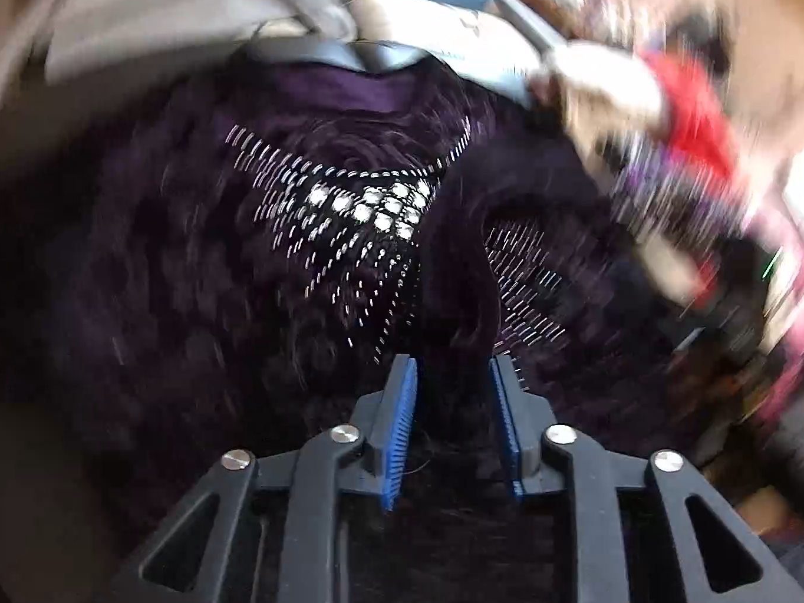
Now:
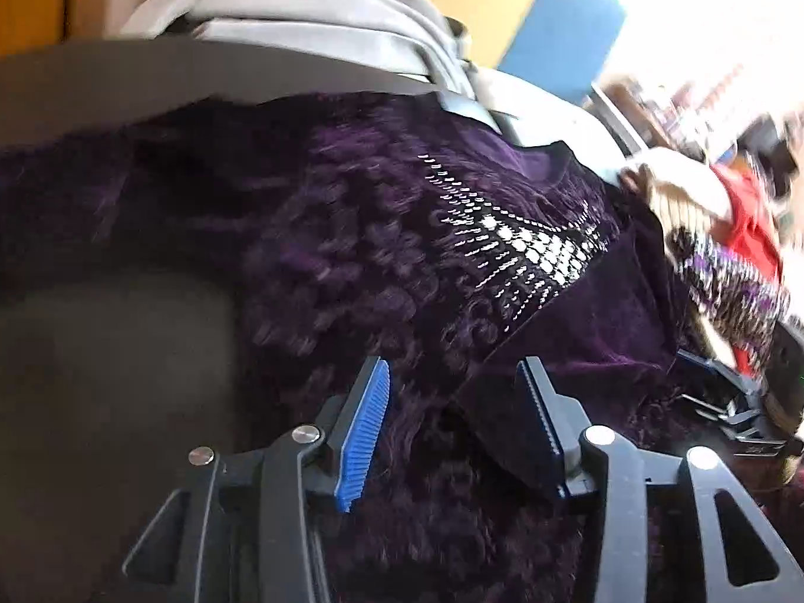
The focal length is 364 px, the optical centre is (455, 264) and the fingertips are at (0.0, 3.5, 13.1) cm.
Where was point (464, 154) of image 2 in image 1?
[288, 109]
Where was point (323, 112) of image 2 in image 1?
[114, 119]
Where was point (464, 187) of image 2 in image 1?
[285, 155]
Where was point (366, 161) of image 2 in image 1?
[159, 164]
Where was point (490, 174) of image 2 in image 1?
[321, 125]
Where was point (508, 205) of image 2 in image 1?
[348, 160]
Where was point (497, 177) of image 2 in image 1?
[331, 126]
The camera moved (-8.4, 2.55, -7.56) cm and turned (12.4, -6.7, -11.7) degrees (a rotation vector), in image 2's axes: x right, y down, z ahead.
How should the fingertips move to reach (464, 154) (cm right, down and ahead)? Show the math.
Match in image 1: (288, 109)
Lens distortion: too large to triangulate
Estimated depth ≈ 34.5 cm
Right of the camera ≈ 0.9 cm
Down from the camera ≈ -10.8 cm
From the fingertips = (right, down, depth) - fingertips = (0.9, -10.8, 34.5) - (0.0, 3.5, 13.1) = (0.9, -14.3, 21.4) cm
Between the fingers? no
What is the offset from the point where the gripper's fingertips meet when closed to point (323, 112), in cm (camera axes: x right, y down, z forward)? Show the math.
Match in image 1: (114, 119)
Lens distortion: too large to triangulate
Estimated depth ≈ 27.5 cm
Right of the camera ≈ -11.2 cm
Down from the camera ≈ -12.9 cm
From the fingertips = (right, down, depth) - fingertips = (-11.2, -12.9, 27.5) - (0.0, 3.5, 13.1) = (-11.2, -16.4, 14.4) cm
Between the fingers? no
